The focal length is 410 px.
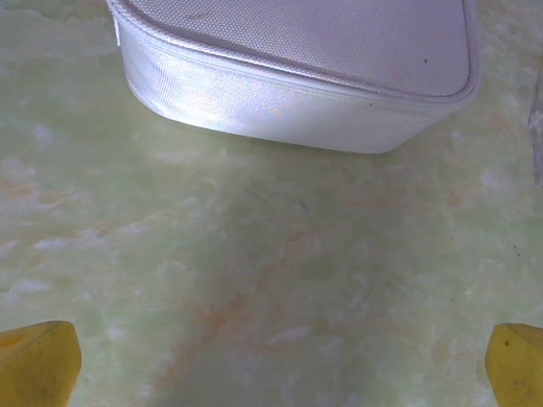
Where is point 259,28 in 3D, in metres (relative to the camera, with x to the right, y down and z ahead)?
(-0.006, -0.092, 0.212)

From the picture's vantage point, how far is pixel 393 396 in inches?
11.18

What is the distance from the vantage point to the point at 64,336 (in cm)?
9.1

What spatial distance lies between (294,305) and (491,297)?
0.538ft

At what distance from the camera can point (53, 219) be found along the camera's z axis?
0.818 feet

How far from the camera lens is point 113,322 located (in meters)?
0.246

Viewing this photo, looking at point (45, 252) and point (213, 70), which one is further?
point (45, 252)

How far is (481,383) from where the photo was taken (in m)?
0.304

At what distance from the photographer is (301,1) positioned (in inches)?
8.83

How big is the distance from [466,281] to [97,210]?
27.4 cm

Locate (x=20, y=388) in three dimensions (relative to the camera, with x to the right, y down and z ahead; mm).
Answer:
(-47, 34, 77)

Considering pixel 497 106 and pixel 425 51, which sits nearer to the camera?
pixel 425 51

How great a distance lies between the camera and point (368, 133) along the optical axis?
27.5 cm

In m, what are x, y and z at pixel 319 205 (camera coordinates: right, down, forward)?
(0.035, 0.001, 0.299)

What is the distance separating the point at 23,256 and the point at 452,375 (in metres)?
0.298

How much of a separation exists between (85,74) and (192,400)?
221 mm

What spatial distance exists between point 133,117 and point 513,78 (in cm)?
34.9

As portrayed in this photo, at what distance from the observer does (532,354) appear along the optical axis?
79 millimetres

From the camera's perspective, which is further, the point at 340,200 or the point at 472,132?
the point at 472,132

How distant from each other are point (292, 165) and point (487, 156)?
0.181 metres

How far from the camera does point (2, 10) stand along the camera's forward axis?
268 mm

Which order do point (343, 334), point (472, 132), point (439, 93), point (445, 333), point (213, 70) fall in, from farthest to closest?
1. point (472, 132)
2. point (445, 333)
3. point (343, 334)
4. point (439, 93)
5. point (213, 70)

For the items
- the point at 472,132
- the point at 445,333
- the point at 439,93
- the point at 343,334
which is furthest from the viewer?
the point at 472,132
